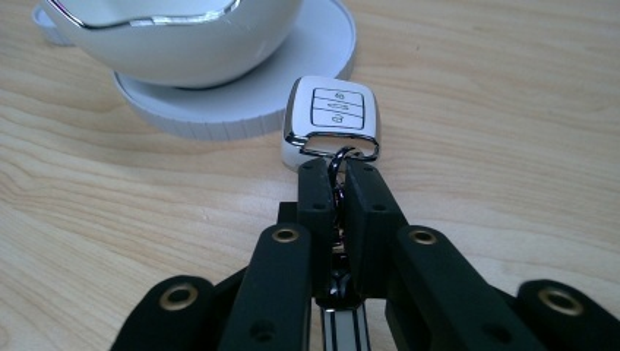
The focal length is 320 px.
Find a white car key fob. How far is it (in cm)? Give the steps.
Location: (332, 113)
Edge pixels: (284, 122), (379, 122)
Size in the image = 379 - 284 = 95 px
True size ~ 4.3 cm
Depth = focal length * true size / size in the image = 320 * 4.3 / 95 = 14.5 cm
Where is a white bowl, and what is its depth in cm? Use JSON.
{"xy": [179, 43], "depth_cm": 13.8}
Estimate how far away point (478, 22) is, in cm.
24.5
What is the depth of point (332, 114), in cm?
14.2
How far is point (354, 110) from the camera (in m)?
0.15
